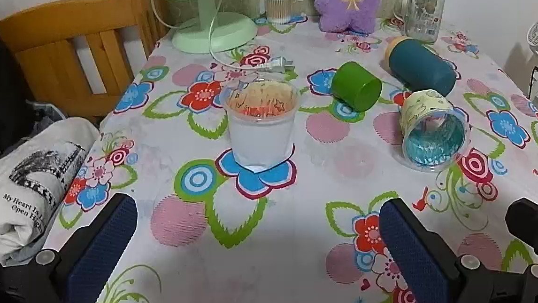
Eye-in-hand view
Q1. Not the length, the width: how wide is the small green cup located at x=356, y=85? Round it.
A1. 3 inches

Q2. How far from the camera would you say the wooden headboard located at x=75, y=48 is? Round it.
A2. 27 inches

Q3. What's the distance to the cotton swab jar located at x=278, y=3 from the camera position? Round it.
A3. 23 inches

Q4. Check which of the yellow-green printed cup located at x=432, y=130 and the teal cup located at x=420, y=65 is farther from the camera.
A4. the teal cup

